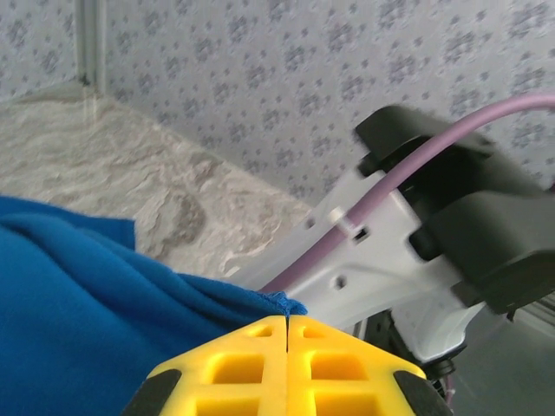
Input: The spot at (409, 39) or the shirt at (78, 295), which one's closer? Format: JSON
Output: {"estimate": "shirt at (78, 295)"}
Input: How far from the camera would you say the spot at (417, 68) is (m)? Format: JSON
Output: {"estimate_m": 0.548}
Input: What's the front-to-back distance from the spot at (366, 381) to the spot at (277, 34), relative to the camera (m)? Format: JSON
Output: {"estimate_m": 0.530}
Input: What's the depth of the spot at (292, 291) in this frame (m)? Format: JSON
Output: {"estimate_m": 0.162}
